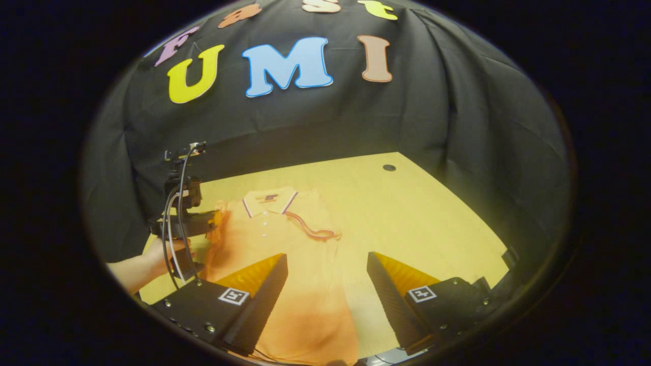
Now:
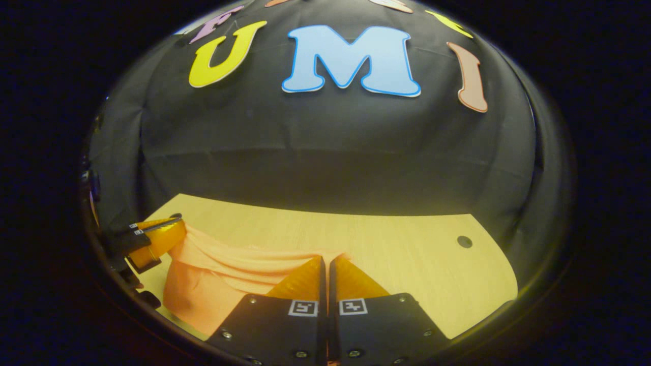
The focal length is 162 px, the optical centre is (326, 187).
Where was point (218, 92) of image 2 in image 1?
[199, 104]
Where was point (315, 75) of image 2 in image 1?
[266, 83]
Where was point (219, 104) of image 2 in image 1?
[203, 112]
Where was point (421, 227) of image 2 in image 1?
[355, 163]
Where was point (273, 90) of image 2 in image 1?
[240, 97]
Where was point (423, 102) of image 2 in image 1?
[337, 86]
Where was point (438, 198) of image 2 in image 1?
[364, 144]
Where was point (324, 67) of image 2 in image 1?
[271, 77]
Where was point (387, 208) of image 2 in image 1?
[329, 157]
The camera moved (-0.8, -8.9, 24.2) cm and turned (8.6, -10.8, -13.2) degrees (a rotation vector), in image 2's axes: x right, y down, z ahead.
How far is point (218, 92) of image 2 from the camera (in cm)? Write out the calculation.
Match in image 1: (199, 104)
Lens distortion: too large to triangulate
Estimated depth ≈ 31.7 cm
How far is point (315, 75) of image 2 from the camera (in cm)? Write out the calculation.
Match in image 1: (266, 83)
Lens distortion: too large to triangulate
Estimated depth ≈ 29.8 cm
